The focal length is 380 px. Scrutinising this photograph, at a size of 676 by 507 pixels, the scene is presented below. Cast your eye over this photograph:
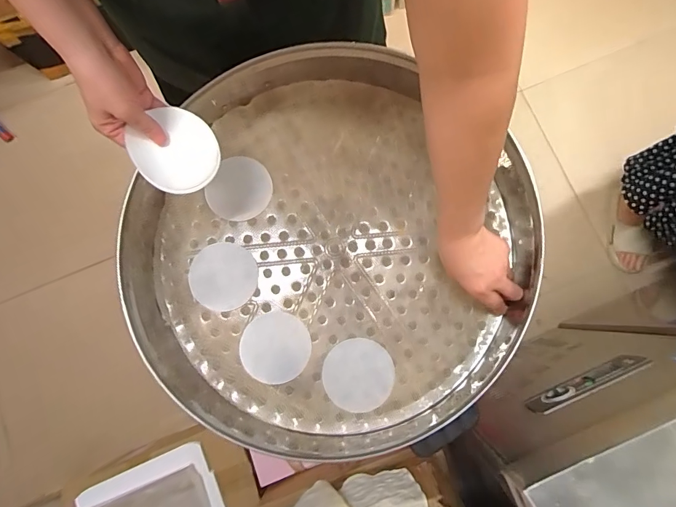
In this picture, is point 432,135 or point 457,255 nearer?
point 432,135

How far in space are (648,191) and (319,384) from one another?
90.0cm

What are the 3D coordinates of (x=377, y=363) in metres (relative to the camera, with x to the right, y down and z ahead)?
(0.055, 0.148, 0.518)

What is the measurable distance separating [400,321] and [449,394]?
0.377ft

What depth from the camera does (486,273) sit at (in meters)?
0.455

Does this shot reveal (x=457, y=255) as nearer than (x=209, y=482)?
Yes

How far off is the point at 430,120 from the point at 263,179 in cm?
29.8

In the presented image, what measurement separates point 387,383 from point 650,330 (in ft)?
1.444

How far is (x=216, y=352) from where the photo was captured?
0.538 m

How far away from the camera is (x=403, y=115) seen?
57.9 centimetres

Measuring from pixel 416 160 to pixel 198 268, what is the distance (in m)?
0.354

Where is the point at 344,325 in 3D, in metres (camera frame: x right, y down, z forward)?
(0.009, 0.099, 0.533)

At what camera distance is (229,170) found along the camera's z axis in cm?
57.5

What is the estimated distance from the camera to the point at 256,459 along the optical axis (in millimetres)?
827

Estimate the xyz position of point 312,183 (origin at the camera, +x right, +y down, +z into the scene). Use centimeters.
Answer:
(-3.6, -10.4, 56.9)

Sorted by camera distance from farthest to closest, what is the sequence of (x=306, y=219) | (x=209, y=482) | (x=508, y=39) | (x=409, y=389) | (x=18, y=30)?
1. (x=18, y=30)
2. (x=209, y=482)
3. (x=306, y=219)
4. (x=409, y=389)
5. (x=508, y=39)

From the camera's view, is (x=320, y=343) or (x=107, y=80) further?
(x=320, y=343)

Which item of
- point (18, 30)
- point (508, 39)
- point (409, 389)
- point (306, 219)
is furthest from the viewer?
point (18, 30)

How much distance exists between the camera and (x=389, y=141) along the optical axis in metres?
0.575

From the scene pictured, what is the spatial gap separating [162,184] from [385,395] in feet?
1.252

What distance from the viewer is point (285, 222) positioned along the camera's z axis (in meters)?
0.566

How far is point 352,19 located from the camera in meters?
0.566

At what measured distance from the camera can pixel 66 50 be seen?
379 millimetres
